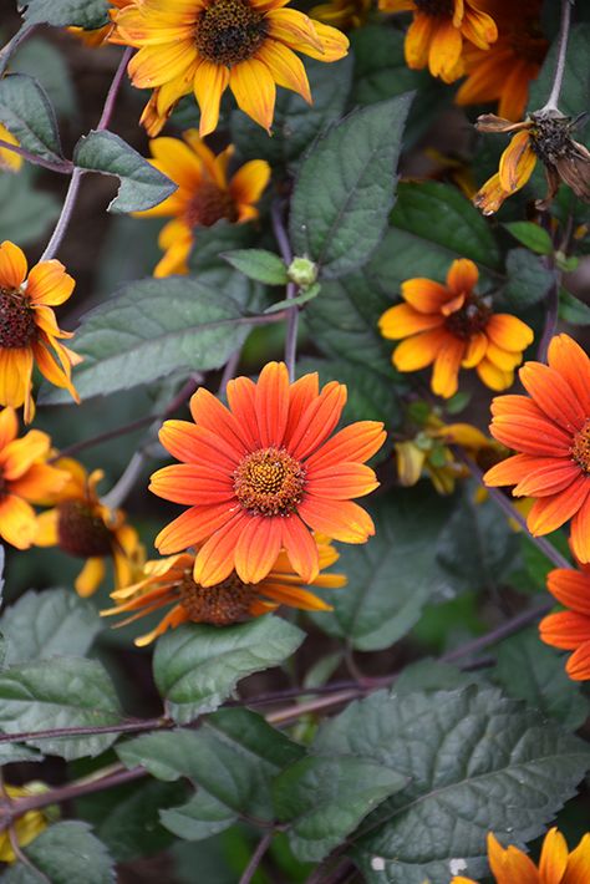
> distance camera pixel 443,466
Approximately 20.0 in.
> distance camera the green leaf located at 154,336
Approximately 18.7 in.
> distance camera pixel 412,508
Approximately 21.1 in.
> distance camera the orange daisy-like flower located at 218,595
Approximately 18.0 in.
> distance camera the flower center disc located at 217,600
Approximately 18.0 in.
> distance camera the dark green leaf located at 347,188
Approximately 18.7 in.
